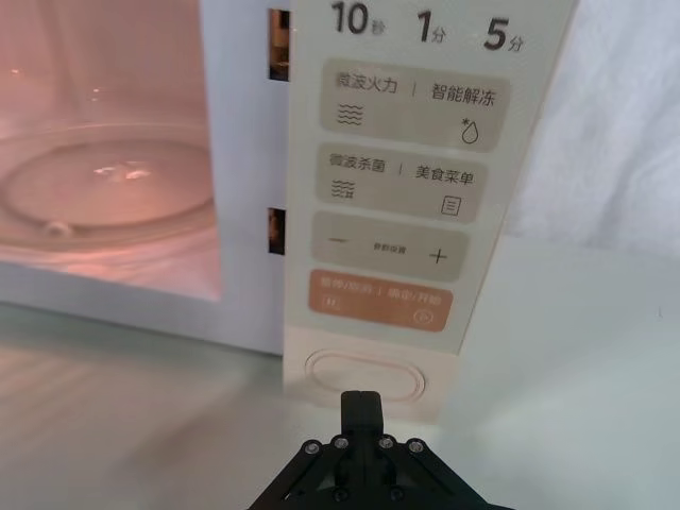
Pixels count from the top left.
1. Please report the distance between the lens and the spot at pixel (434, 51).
Approx. 0.122 m
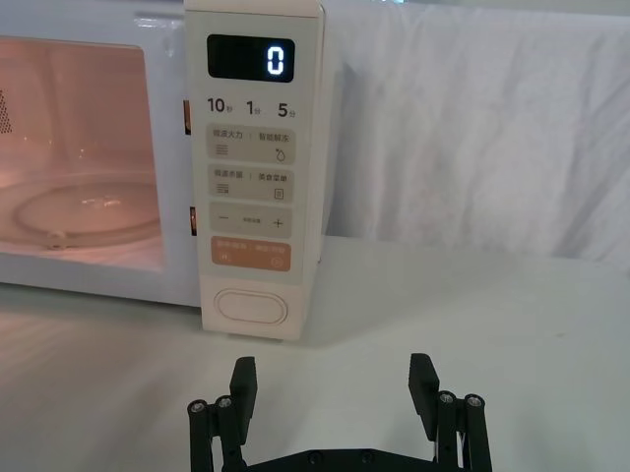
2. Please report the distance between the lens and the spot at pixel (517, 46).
Approx. 0.502 m
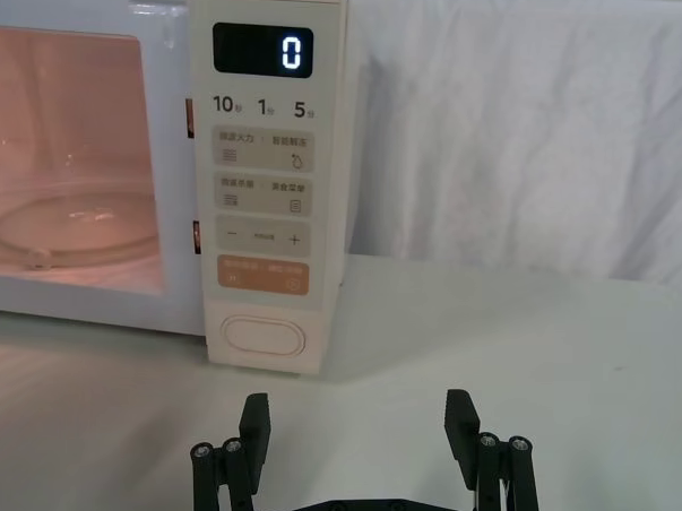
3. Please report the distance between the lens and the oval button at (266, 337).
Approx. 0.299 m
